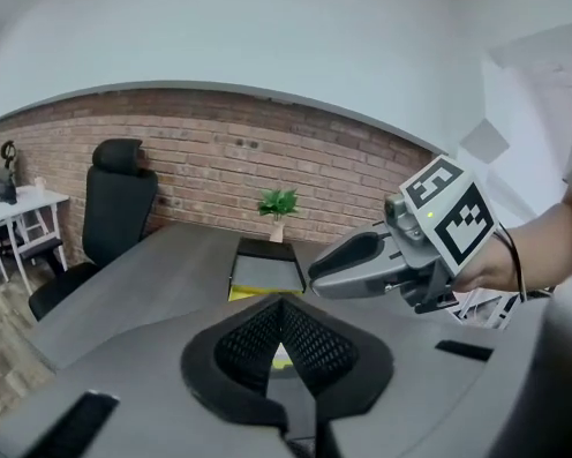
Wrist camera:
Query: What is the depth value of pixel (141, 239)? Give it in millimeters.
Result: 710 millimetres.
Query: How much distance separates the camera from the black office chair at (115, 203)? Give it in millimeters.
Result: 660 millimetres.
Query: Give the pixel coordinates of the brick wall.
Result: (196, 162)
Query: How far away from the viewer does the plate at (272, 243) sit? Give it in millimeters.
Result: Can't see any plate.
